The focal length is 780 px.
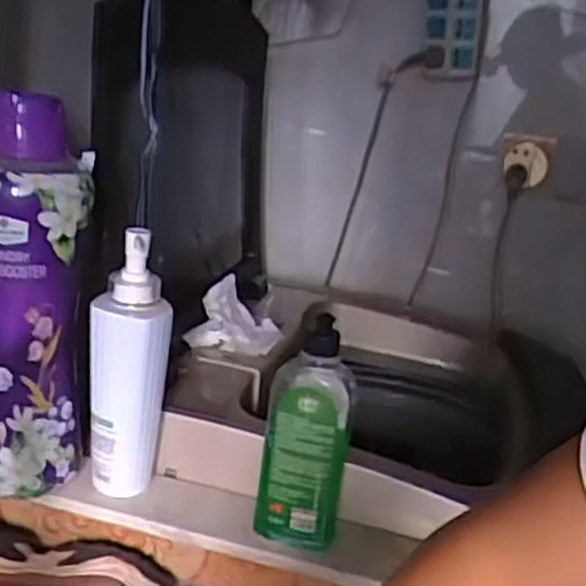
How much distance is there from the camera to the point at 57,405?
2.308 ft

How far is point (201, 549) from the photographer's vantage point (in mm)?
714

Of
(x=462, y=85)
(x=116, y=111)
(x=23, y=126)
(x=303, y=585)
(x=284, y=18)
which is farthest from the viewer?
(x=284, y=18)

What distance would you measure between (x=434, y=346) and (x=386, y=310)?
0.324ft

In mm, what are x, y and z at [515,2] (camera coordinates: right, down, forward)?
(684, -893, 2426)

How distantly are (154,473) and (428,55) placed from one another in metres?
0.890

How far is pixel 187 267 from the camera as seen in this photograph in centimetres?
119.5

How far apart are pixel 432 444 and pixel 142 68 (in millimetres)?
750

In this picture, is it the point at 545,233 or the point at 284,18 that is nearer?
the point at 545,233

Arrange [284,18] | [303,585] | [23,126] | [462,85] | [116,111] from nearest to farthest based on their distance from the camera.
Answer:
1. [23,126]
2. [303,585]
3. [116,111]
4. [462,85]
5. [284,18]

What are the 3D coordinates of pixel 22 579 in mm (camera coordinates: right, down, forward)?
(-241, 256, 684)

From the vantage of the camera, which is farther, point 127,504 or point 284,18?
point 284,18

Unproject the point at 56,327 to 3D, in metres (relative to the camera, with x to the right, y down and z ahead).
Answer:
(-0.208, 0.031, 0.680)

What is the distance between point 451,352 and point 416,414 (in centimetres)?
12.1

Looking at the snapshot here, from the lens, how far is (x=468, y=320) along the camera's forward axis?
4.494 ft

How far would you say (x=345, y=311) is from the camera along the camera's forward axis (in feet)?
4.101

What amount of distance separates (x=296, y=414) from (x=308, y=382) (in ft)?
0.117

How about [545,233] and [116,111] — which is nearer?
[116,111]

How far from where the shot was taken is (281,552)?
0.688 metres

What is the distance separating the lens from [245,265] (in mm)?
1249

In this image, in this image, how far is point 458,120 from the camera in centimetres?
140.5

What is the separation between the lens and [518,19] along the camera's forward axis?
2502 millimetres

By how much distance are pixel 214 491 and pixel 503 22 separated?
2.077m
